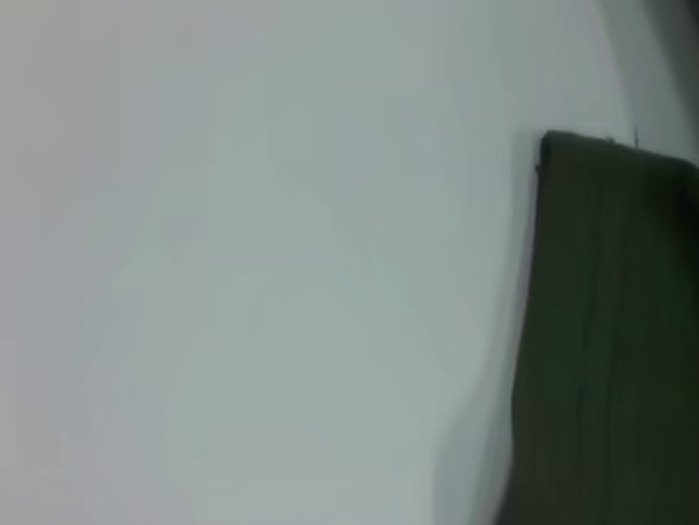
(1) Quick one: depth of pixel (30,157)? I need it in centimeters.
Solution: 21.7
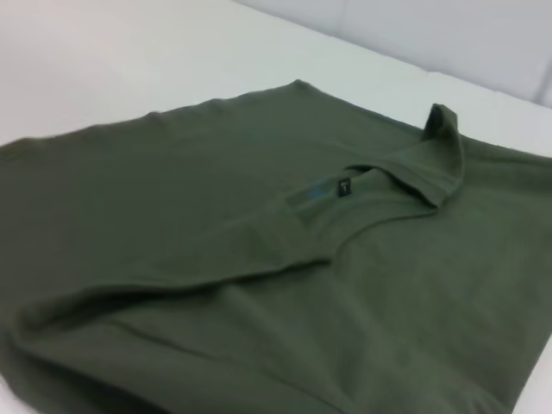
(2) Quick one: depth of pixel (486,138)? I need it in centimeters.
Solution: 63.6
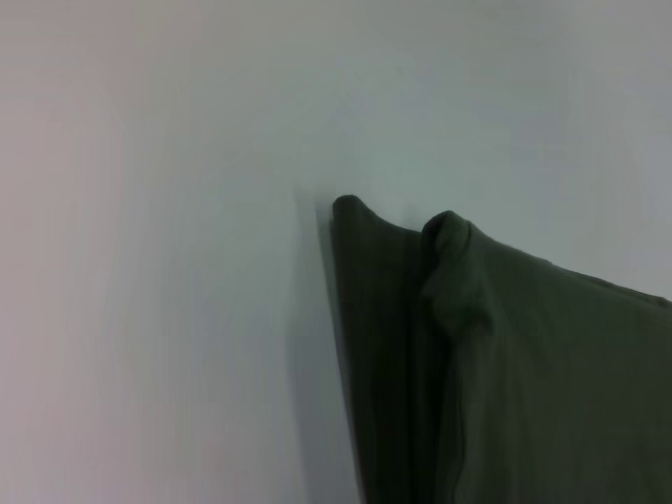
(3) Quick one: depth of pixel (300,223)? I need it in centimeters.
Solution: 24.3
